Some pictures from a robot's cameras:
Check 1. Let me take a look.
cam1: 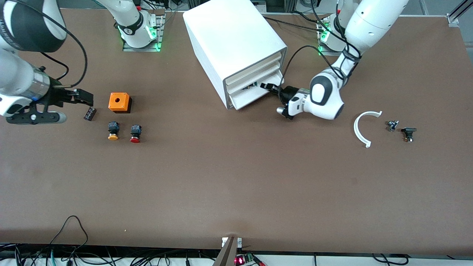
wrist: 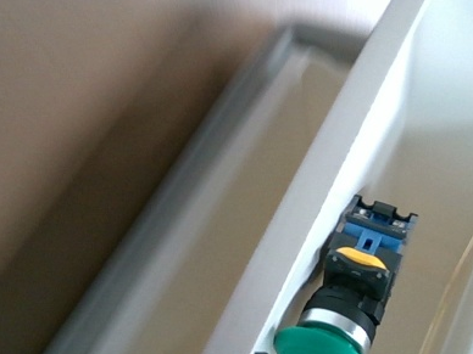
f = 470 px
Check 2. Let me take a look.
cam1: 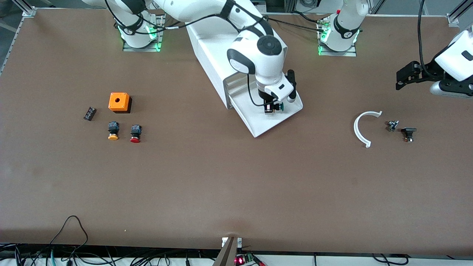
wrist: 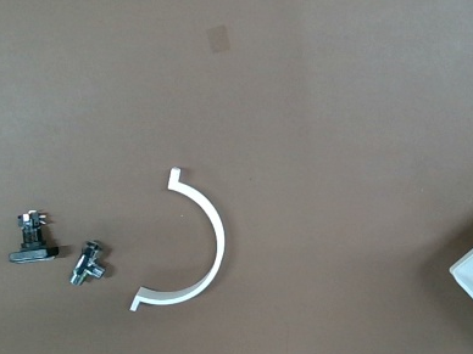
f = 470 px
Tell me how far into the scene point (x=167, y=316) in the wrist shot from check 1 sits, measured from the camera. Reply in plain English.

It's roughly 20.5 cm from the lens.

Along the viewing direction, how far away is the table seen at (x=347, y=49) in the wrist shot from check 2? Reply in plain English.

Close to 57.0 cm.

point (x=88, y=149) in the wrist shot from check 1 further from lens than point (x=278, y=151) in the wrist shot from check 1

No.

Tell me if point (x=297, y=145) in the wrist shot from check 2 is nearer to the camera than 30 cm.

No.

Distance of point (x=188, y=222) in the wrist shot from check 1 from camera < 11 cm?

No.

